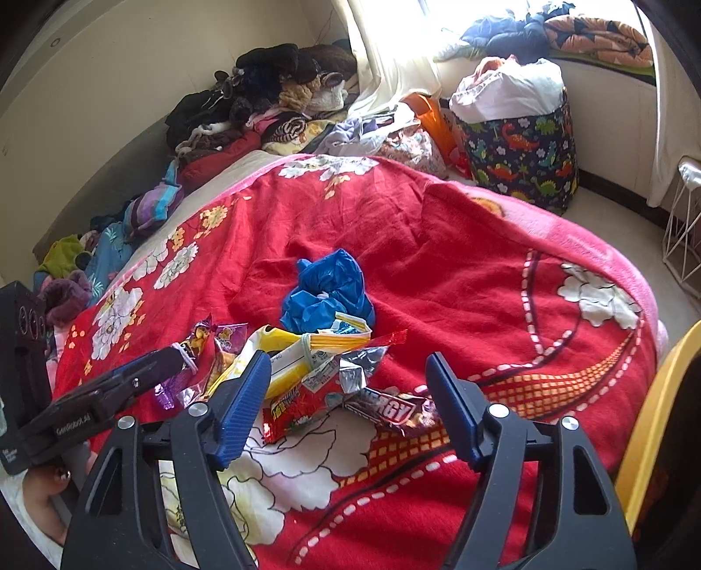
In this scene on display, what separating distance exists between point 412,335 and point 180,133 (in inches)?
71.01

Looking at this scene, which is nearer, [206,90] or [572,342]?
[572,342]

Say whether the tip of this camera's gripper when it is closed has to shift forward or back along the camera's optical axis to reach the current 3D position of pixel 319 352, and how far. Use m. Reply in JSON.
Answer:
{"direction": "forward", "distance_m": 0.028}

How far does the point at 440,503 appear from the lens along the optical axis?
94 millimetres

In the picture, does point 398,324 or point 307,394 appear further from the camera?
point 398,324

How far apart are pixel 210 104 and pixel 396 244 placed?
5.710 ft

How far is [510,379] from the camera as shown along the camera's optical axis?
12.1cm

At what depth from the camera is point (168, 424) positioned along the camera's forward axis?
6.5 centimetres

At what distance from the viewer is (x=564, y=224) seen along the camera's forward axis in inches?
7.66

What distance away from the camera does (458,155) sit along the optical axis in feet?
4.24

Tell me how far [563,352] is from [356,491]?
14.1cm

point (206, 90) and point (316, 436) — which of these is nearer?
point (316, 436)

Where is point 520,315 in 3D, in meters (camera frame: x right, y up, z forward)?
(0.112, -0.018, 0.150)

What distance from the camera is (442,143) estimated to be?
1.26 m

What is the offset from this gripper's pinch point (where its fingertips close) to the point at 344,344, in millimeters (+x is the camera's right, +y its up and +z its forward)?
(-4, 6, 16)

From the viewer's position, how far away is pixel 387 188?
28.8cm

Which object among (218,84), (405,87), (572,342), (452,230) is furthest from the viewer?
(218,84)

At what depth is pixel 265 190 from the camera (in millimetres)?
481

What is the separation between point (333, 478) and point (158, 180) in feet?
7.03

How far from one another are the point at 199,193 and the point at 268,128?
0.62 meters

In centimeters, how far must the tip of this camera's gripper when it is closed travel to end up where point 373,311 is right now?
5.9

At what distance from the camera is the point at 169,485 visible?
11.6cm

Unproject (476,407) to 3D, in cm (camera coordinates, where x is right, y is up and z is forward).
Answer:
(4.2, -3.9, 7.5)

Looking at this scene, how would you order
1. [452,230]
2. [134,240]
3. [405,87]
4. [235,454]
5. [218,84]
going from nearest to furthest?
[235,454]
[452,230]
[134,240]
[405,87]
[218,84]

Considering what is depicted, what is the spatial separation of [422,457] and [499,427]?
6.6 cm

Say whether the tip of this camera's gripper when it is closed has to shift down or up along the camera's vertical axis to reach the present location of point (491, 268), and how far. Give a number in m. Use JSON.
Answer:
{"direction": "up", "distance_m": 0.051}

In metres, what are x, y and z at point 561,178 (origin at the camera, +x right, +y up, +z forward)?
(0.811, 0.417, 0.718)
